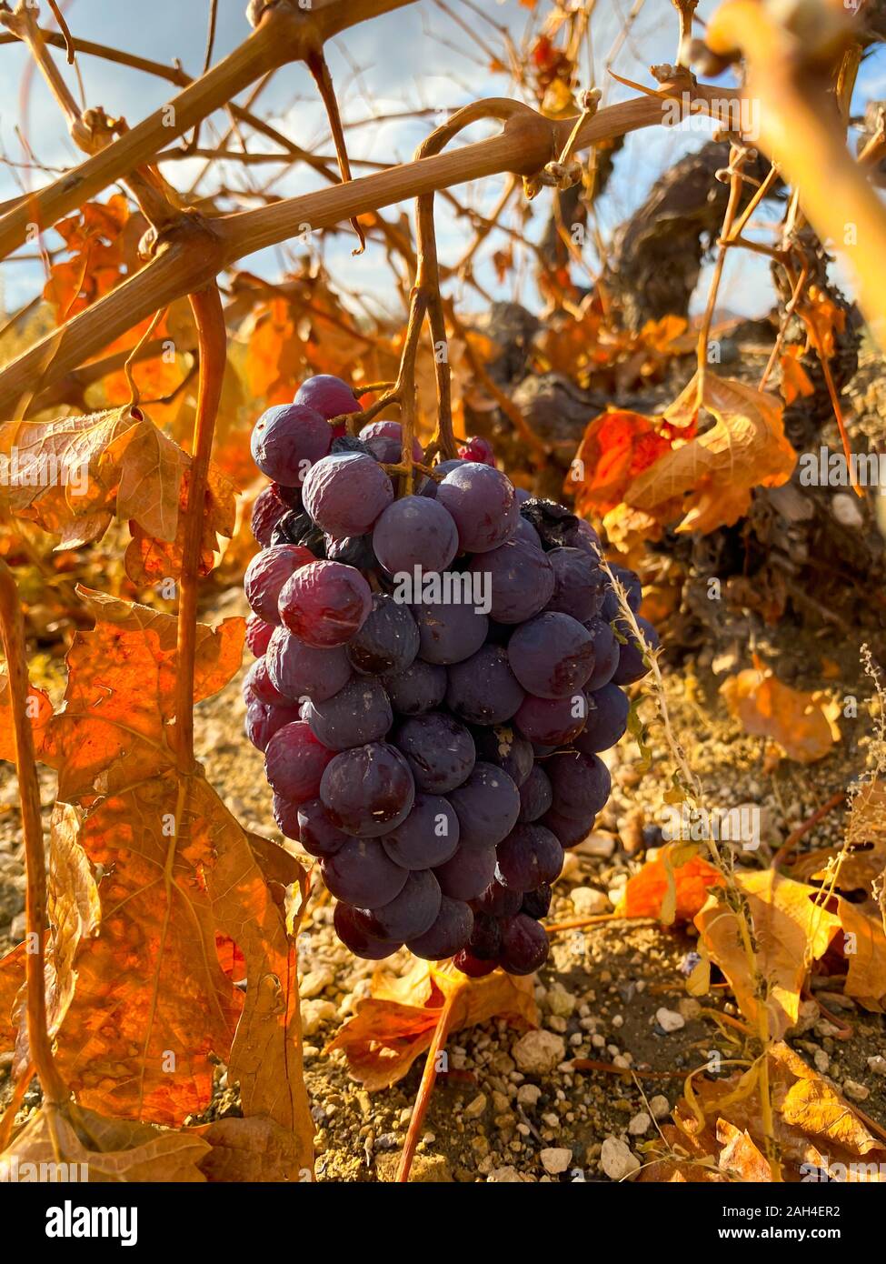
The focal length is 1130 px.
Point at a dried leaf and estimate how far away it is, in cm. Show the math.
Pixel: (417, 1017)
Edge pixels: (326, 1052), (526, 978)
Apparent size = sqrt((526 - 326)^2 + (1052 - 978)^2) = 213 px
Real size: about 5.5 cm
Distance = focal length * real size / apparent size = 1130 * 5.5 / 213 = 29.2 cm
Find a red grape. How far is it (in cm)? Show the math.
Pixel: (325, 603)
Edge pixels: (282, 619), (369, 586)
Apparent size = sqrt((369 - 282)^2 + (619 - 586)^2) = 93 px
Real size: about 1.8 cm
Distance = focal length * real size / apparent size = 1130 * 1.8 / 93 = 21.9 cm
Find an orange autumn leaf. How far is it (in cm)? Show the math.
Pixel: (741, 1128)
Edge pixels: (662, 1131), (867, 1127)
Apparent size = sqrt((867 - 662)^2 + (1131 - 1127)^2) = 205 px
Real size: about 4.6 cm
Distance = focal length * real size / apparent size = 1130 * 4.6 / 205 = 25.4 cm
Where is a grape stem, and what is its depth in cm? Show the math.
Pixel: (194, 509)
Edge pixels: (180, 771), (214, 282)
Apparent size = sqrt((214 - 180)^2 + (771 - 282)^2) = 490 px
Real size: about 10.5 cm
Distance = focal length * real size / apparent size = 1130 * 10.5 / 490 = 24.2 cm
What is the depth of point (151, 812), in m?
0.25
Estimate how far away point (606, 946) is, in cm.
33.1
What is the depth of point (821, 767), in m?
0.39
